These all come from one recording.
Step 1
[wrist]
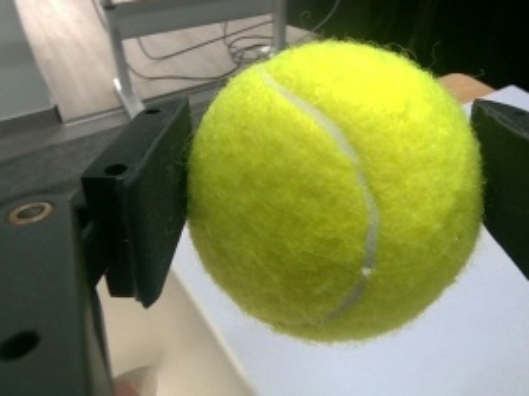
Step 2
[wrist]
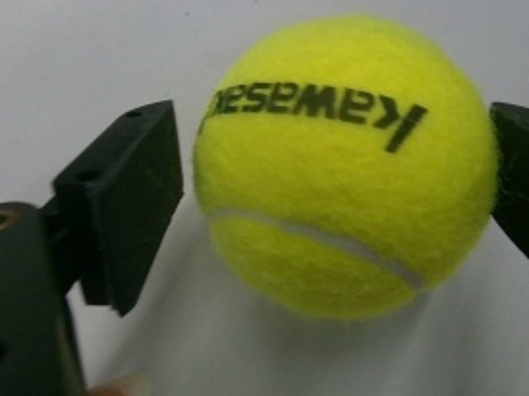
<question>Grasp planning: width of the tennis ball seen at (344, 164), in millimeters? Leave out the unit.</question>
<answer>52</answer>
